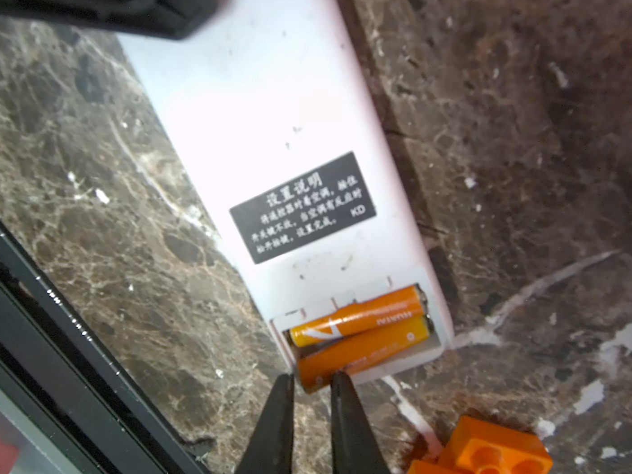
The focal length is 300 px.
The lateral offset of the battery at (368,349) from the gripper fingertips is 1.9 cm to the right.
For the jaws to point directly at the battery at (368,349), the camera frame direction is up.
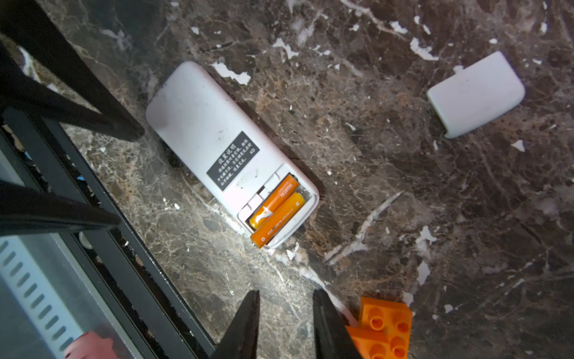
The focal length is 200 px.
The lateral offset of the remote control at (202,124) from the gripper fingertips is 5.4 cm to the left.
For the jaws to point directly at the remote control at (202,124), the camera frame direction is up.
